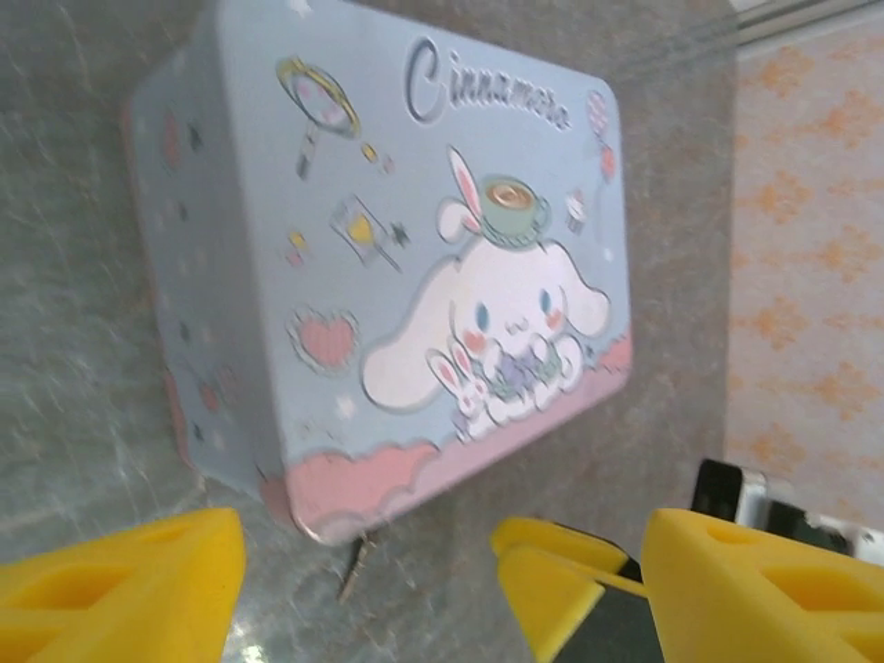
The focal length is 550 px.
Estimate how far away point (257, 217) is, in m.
0.11
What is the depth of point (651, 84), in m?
0.43
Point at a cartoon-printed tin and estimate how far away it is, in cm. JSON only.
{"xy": [379, 196], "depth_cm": 13.6}
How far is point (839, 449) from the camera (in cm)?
56.1
